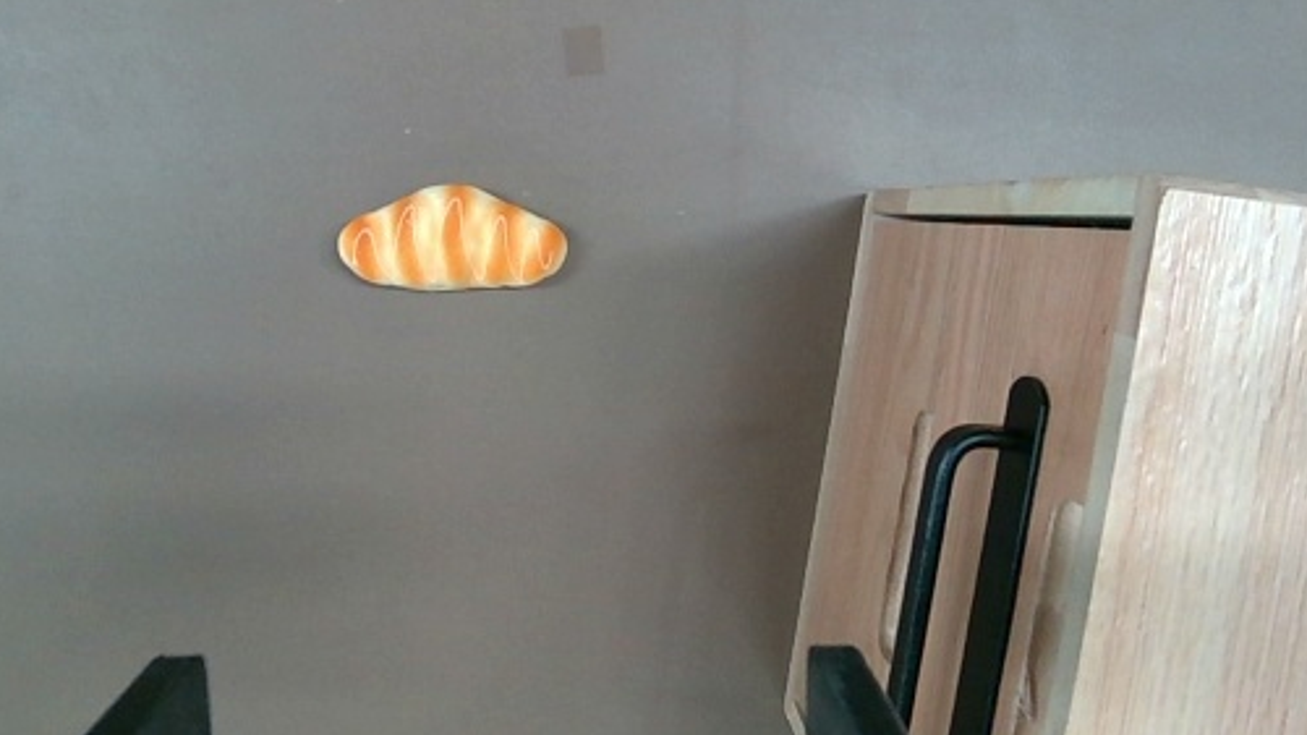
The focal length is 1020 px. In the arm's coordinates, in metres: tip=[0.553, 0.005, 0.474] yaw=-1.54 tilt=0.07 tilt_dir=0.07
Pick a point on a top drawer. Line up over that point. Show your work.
Top drawer: at (1073, 555)
Going straight down, the gripper lands at: (556, 308)
Error right in the picture: about 0.175 m
Error up in the picture: about -0.051 m
Picture right, in the arm's axes = (cos(yaw), sin(yaw)) = (cos(-1.54), sin(-1.54)) = (0.031, -1.000)
Picture up, in the arm's axes = (-sin(yaw), cos(yaw)) = (1.000, 0.031)
Move = error right * picture right + error up * picture up = 0.175 * (0.031, -1.000) + (-0.051) * (1.000, 0.031) = (-0.046, -0.177) m
Goal = tip + move = (0.553, 0.005) + (-0.046, -0.177) = (0.507, -0.172) m
Length of the move = sqrt((-0.046)^2 + (-0.177)^2) = 0.183 m
Already lined up (within 0.02 m)? 0.183 >= 0.02, so no
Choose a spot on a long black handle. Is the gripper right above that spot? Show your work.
Long black handle: at (1012, 545)
Going straight down, the gripper lands at: (556, 308)
Error right in the picture: about 0.171 m
Error up in the picture: about -0.060 m
Picture right, in the arm's axes = (cos(yaw), sin(yaw)) = (cos(-1.54), sin(-1.54)) = (0.031, -1.000)
Picture up, in the arm's axes = (-sin(yaw), cos(yaw)) = (1.000, 0.031)
Move = error right * picture right + error up * picture up = 0.171 * (0.031, -1.000) + (-0.060) * (1.000, 0.031) = (-0.055, -0.173) m
Goal = tip + move = (0.553, 0.005) + (-0.055, -0.173) = (0.498, -0.168) m
Length of the move = sqrt((-0.055)^2 + (-0.173)^2) = 0.182 m
Lined up (within 0.02 m)? 0.182 >= 0.02, so no
